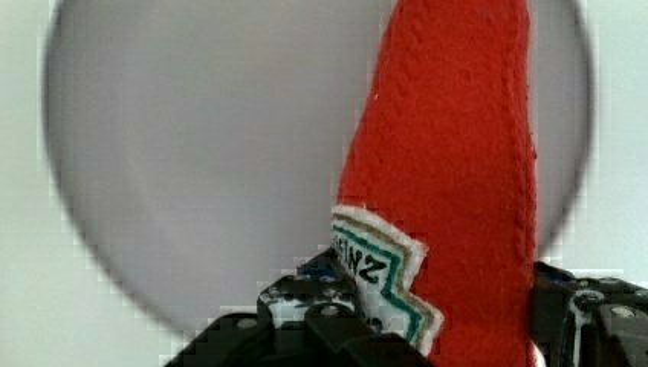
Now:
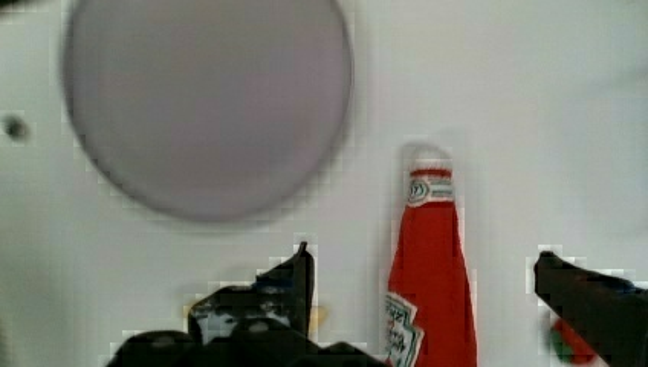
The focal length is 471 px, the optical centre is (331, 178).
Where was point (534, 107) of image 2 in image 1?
out of view
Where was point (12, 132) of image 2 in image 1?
out of view
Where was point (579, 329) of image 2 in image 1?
on the gripper
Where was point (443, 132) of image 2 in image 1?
out of view
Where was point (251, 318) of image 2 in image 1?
on the gripper
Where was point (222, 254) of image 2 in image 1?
out of view
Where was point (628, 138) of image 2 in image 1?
out of view
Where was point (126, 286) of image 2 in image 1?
out of view
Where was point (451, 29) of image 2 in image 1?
out of view
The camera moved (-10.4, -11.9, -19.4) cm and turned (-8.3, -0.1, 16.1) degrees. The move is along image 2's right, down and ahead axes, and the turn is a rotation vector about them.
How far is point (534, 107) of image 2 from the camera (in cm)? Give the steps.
Same point in image 1: out of view, so can't triangulate
Depth by eye ~ 37.9 cm
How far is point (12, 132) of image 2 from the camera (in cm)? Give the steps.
Same point in image 1: out of view, so can't triangulate
Depth by eye ~ 35.8 cm
